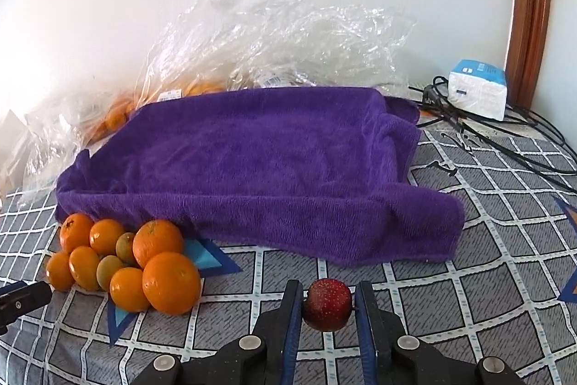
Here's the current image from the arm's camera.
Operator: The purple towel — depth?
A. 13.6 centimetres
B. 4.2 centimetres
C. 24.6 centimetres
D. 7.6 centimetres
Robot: C.
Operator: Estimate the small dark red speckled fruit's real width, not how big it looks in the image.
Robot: 1.8 centimetres
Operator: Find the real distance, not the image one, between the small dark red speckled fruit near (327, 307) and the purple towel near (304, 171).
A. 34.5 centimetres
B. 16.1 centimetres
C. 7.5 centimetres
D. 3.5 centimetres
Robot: B.
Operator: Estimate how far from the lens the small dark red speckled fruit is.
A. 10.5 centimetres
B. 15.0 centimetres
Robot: A.
